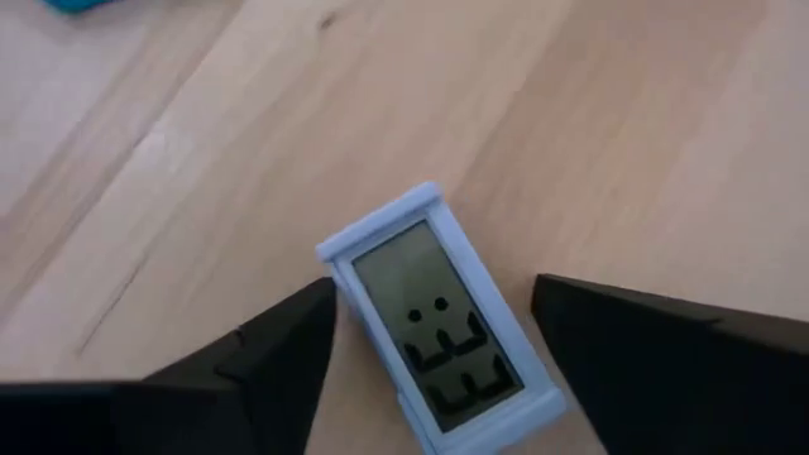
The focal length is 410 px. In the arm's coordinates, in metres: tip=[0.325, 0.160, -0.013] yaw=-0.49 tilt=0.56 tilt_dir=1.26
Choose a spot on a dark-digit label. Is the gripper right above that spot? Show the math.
Dark-digit label: pixel (435, 330)
Where the gripper would land: (442, 297)
Offset right in the picture ~ -0.002 m
Offset up in the picture ~ -0.008 m
Picture right, in the arm's axes = (cos(yaw), sin(yaw)) = (cos(-0.49), sin(-0.49)) = (0.882, -0.471)
Picture up, in the arm's axes = (-sin(yaw), cos(yaw)) = (0.471, 0.882)
Move = offset right * picture right + offset up * picture up = -0.002 * (0.882, -0.471) + (-0.008) * (0.471, 0.882) = (-0.006, -0.006) m
New position = tip + move = (0.325, 0.160) + (-0.006, -0.006) = (0.319, 0.154) m
Length of the move = sqrt((-0.006)**2 + (-0.006)**2) = 0.008 m
Lined up (within 0.02 m)? 0.008 < 0.02, so yes
